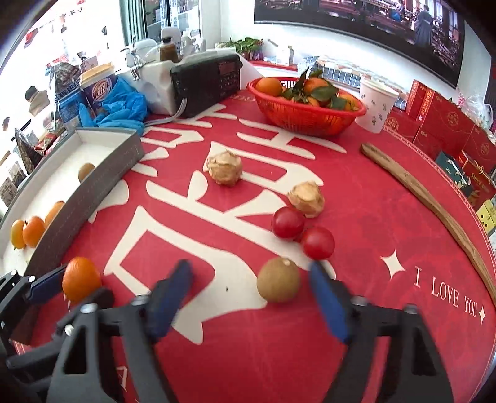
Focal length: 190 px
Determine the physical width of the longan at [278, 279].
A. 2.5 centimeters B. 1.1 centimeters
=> A
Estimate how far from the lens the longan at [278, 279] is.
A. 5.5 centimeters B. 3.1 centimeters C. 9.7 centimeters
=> C
